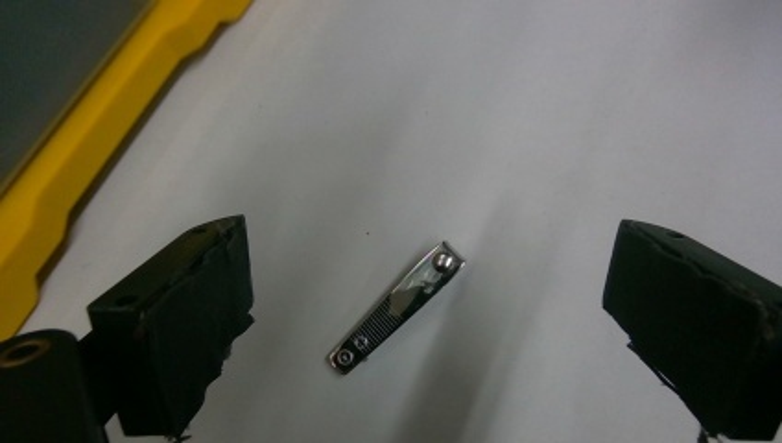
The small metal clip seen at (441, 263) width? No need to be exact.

Roughly 1 centimetre.

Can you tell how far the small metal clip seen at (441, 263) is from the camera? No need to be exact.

Looks like 14 centimetres.

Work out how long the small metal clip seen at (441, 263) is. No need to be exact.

Probably 6 centimetres.

